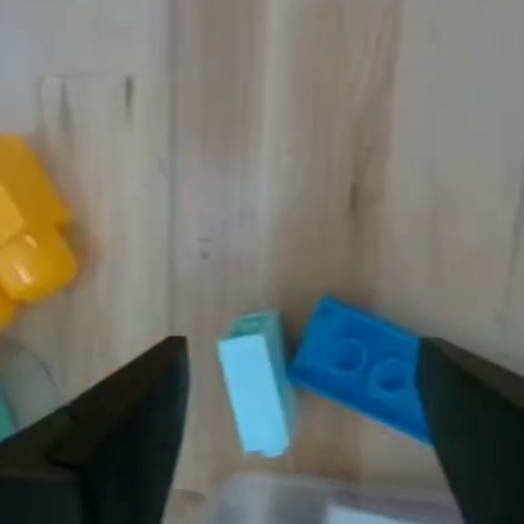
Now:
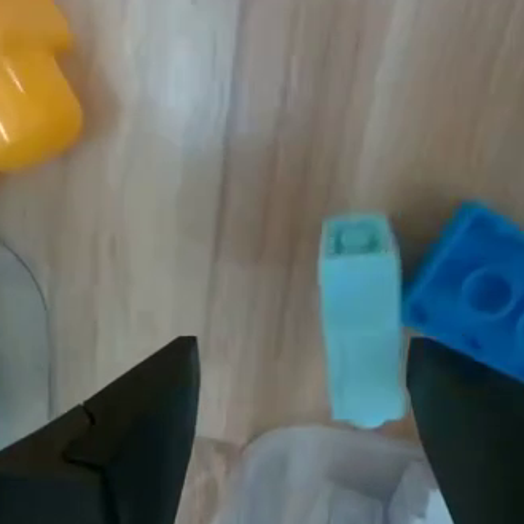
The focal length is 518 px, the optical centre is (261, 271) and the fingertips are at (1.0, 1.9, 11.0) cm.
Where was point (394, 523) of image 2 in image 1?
out of view
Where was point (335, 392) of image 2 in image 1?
[243, 432]
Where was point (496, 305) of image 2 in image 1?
[353, 364]
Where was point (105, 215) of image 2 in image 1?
[96, 326]
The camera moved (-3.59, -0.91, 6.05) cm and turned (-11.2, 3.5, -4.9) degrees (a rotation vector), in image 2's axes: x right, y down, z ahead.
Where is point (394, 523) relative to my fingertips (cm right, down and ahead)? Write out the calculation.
In image 1: out of view, so can't triangulate
Depth ~ 13.7 cm
Right of the camera = (x - centre x) * depth / focal length = (394 - 261) * 13.7 / 518 = 3.5 cm
Down from the camera = (y - centre y) * depth / focal length = (523 - 271) * 13.7 / 518 = 6.7 cm
Offset = (right, down, depth) - fingertips = (3.5, 6.7, 13.7) - (1.0, 1.9, 11.0) = (2.5, 4.8, 2.7) cm
If I closed now, would that point be between the fingertips? no
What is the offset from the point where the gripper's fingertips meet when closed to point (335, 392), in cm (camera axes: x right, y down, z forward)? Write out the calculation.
In image 1: (243, 432)
Lens distortion: small
Corrected for the turn = (243, 432) rotated by (11.2, -3.5, 4.9) degrees = (203, 323)
Parallax in x = 203 - 335 = -132 px
Pixels from centre = 203 - 261 = -58 px
Depth = (focal length * move right - pixels from centre * move ahead) / parallax = (518 * (-3.59) - (-58) * 6.05) / (-132) = (-1859.62 - (-350.9)) / (-132) = -1508.72 / (-132) = 11.4 cm
Right of the camera = (x - centre x) * depth / focal length = (335 - 261) * 11.4 / 518 = 1.6 cm
Down from the camera = (y - centre y) * depth / focal length = (392 - 271) * 11.4 / 518 = 2.7 cm
Offset = (right, down, depth) - fingertips = (1.6, 2.7, 11.4) - (1.0, 1.9, 11.0) = (0.6, 0.8, 0.4) cm
If I closed now, would that point be between the fingertips? yes
